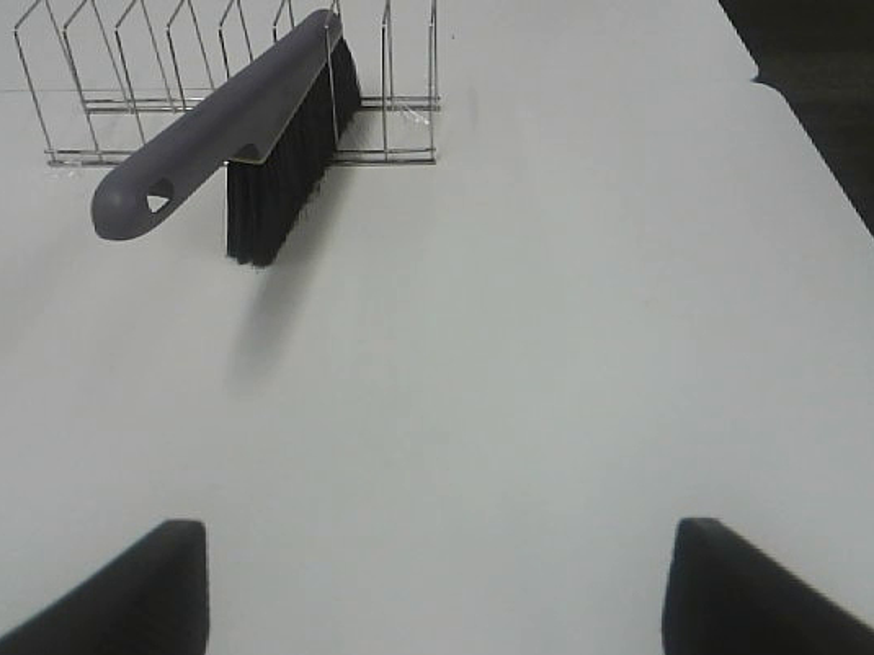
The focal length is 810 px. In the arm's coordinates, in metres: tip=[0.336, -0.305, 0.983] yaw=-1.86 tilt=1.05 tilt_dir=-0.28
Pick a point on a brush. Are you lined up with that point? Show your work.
Brush: pixel (240, 133)
Going straight down, the gripper lands: below the picture
Offset right in the picture: about -0.106 m
Offset up in the picture: about 0.344 m
Picture right, in the arm's axes = (cos(yaw), sin(yaw)) = (cos(-1.86), sin(-1.86)) = (-0.285, -0.958)
Picture up, in the arm's axes = (-sin(yaw), cos(yaw)) = (0.958, -0.285)
Move = offset right * picture right + offset up * picture up = -0.106 * (-0.285, -0.958) + 0.344 * (0.958, -0.285) = (0.360, 0.004) m
Goal = tip + move = (0.336, -0.305) + (0.360, 0.004) = (0.696, -0.301) m
Distance to move = sqrt(0.360^2 + 0.004^2) = 0.360 m
Lined up (within 0.02 m)? 0.360 >= 0.02, so no
